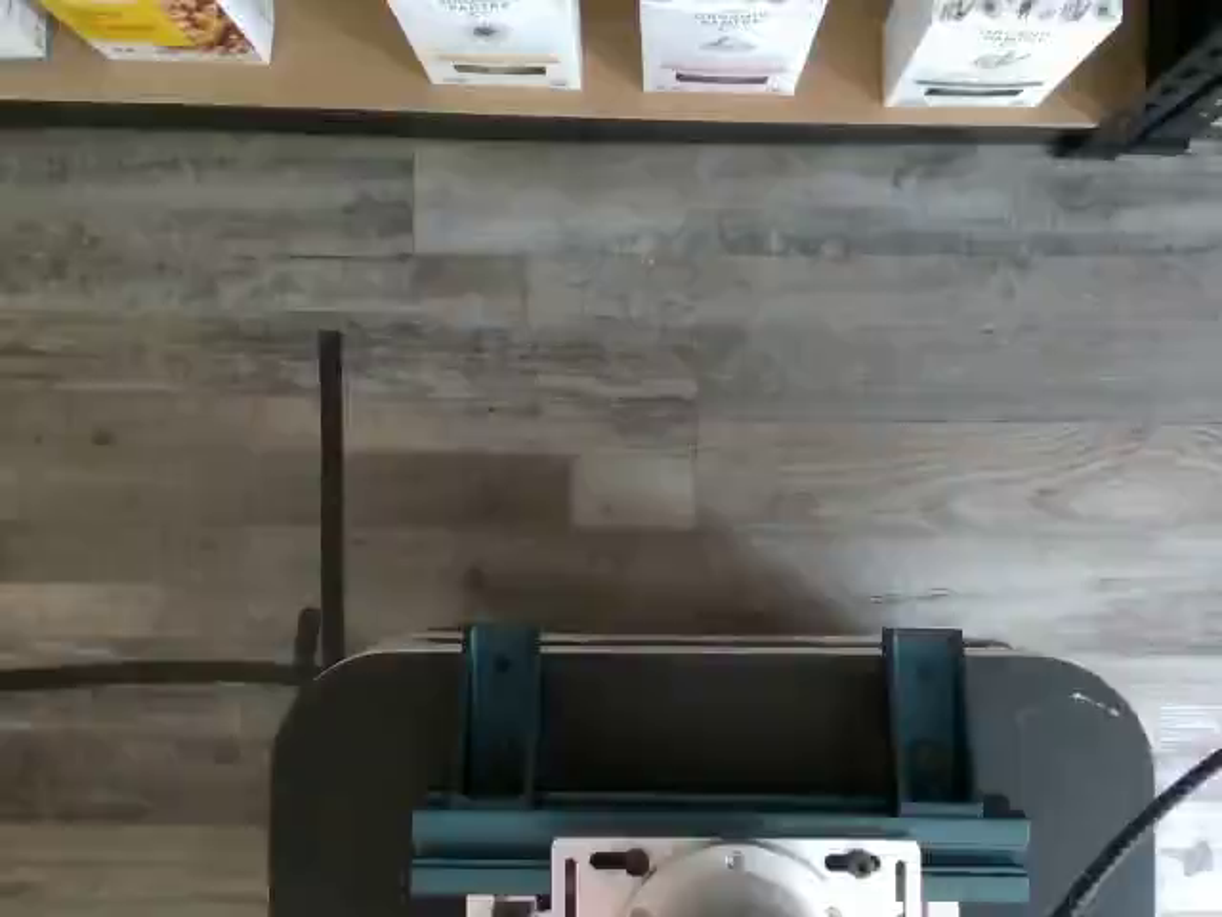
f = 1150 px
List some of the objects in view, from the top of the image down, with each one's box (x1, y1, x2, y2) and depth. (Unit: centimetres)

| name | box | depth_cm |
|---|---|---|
| white box | [884, 0, 1123, 107] | 79.5 |
| white box | [640, 0, 827, 96] | 81.4 |

